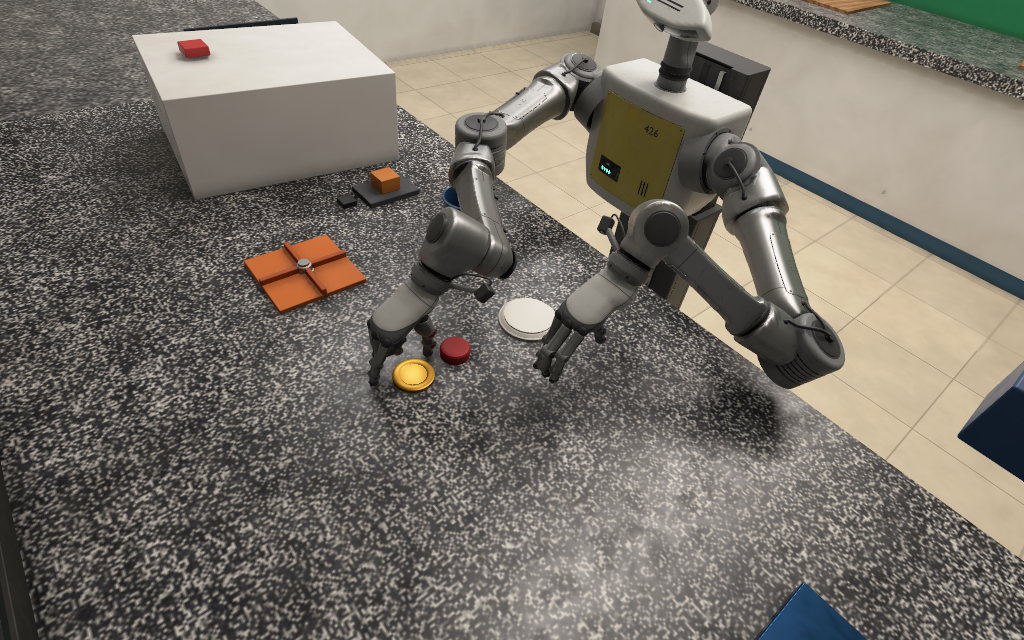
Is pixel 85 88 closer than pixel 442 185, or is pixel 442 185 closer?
pixel 442 185

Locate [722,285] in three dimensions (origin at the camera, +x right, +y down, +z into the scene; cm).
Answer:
(32.2, -5.3, 85.1)

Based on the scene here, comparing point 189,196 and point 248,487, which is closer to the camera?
point 248,487

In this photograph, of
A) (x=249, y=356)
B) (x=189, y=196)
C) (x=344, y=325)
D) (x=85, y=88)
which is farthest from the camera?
(x=85, y=88)

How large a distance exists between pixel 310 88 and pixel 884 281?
2.925m

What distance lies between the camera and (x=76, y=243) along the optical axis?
106.8 centimetres

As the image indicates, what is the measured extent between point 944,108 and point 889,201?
0.537m

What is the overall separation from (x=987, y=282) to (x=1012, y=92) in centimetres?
97.0

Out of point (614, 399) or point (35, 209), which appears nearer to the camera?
point (614, 399)

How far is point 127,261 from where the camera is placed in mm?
1046

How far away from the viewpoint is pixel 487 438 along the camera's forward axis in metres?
0.845

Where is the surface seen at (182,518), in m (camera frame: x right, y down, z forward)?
(-0.421, 0.254, 0.710)

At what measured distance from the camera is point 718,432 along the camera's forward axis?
900mm

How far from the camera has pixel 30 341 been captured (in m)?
0.888

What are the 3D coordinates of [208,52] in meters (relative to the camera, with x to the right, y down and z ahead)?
(-0.665, -0.587, 1.217)

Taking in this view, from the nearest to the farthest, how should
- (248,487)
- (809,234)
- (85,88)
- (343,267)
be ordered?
1. (248,487)
2. (343,267)
3. (85,88)
4. (809,234)

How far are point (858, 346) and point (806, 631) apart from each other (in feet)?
7.256

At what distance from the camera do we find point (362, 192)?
1.275 m

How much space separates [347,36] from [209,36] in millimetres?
318

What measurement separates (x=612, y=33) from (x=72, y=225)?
4041 millimetres

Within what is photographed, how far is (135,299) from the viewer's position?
97.8 centimetres

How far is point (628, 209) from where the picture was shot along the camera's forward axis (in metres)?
1.298

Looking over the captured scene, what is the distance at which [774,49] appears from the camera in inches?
132.66
